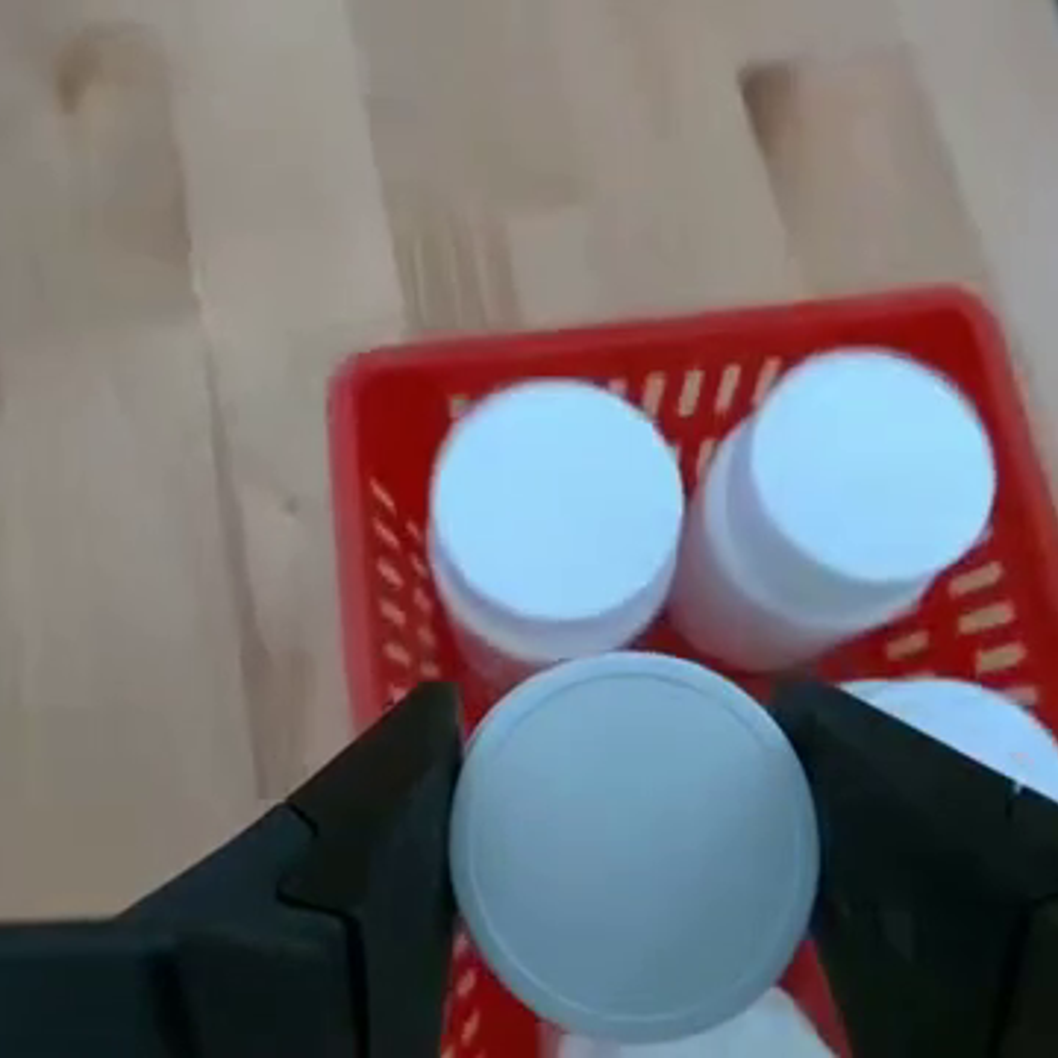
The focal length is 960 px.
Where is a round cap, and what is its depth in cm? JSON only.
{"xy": [868, 445], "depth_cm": 13.7}
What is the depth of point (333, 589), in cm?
20.5
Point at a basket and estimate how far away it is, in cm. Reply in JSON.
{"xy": [997, 633], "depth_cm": 16.2}
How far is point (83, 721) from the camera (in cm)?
19.6
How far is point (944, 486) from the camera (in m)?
0.136
